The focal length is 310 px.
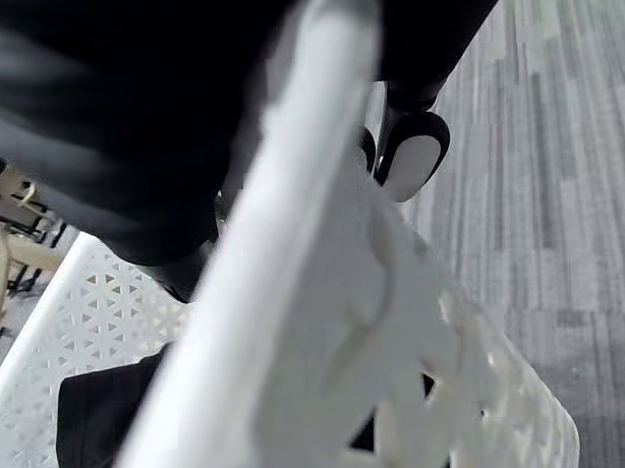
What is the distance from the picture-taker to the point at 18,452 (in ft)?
0.500

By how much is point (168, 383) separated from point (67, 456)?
0.089m

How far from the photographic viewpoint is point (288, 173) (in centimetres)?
8.1

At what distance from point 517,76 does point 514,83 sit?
0.071 ft

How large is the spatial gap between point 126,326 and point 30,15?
206 millimetres

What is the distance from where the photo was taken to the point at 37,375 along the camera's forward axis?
0.161 m

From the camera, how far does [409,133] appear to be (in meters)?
0.095

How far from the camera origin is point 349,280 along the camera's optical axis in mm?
104

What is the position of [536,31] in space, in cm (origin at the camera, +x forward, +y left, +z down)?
(77.0, -53.5, -48.5)

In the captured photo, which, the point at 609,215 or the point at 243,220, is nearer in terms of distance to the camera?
the point at 243,220

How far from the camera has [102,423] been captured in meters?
0.123

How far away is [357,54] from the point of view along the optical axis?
0.068 meters

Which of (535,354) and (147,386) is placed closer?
(147,386)

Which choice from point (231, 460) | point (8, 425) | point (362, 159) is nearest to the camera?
point (231, 460)

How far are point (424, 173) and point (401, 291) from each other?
1.90 inches

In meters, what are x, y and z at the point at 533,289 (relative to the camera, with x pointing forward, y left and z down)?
(0.511, -0.360, 0.091)

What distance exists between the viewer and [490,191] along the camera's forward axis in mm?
647

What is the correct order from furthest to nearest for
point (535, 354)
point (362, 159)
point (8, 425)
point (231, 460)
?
point (535, 354) > point (8, 425) > point (362, 159) > point (231, 460)

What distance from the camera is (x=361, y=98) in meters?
0.078

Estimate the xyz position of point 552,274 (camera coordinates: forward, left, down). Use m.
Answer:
(0.506, -0.385, 0.065)

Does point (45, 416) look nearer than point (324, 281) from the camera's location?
No

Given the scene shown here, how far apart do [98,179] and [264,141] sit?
0.039 metres

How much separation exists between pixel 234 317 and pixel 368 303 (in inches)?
1.44
